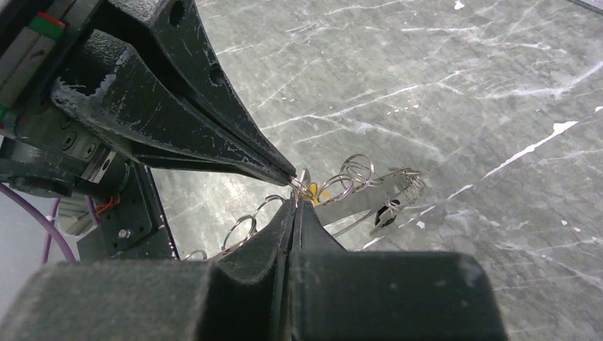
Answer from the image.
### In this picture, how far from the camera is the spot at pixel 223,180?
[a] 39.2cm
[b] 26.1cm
[a]

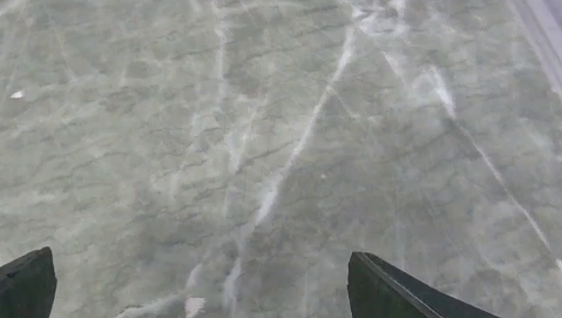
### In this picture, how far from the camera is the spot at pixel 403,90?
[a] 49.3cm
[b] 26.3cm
[b]

